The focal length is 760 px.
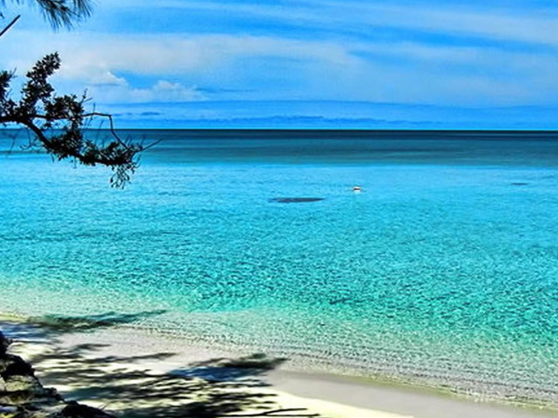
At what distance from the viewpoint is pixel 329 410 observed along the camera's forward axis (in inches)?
329

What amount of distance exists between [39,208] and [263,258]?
56.8 feet

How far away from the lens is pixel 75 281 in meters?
17.8

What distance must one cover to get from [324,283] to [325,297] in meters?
1.44

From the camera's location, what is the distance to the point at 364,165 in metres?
64.1

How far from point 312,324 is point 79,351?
12.4 ft

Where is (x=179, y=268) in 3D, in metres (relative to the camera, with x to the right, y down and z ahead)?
(-2.40, 1.47, 18.97)

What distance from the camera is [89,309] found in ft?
48.8

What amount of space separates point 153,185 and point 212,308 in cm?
3347

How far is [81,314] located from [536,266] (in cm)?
1053

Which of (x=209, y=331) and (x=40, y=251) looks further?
(x=40, y=251)

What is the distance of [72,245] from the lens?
23.5 m

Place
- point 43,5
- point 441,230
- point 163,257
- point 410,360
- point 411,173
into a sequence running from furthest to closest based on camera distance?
point 411,173, point 441,230, point 163,257, point 410,360, point 43,5

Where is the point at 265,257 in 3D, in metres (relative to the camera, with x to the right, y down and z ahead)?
(-0.34, 1.29, 20.30)

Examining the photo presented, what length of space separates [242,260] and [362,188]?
22946 mm

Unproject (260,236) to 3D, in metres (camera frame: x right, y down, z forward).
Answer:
(-0.55, 0.88, 24.57)

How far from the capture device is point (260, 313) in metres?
13.9

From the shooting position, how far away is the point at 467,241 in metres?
22.5

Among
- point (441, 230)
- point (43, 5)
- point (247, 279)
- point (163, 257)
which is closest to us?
point (43, 5)

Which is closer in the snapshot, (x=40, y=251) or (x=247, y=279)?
(x=247, y=279)

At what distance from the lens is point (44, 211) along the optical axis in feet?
108

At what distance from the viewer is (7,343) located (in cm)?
737

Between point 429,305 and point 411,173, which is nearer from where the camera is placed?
point 429,305
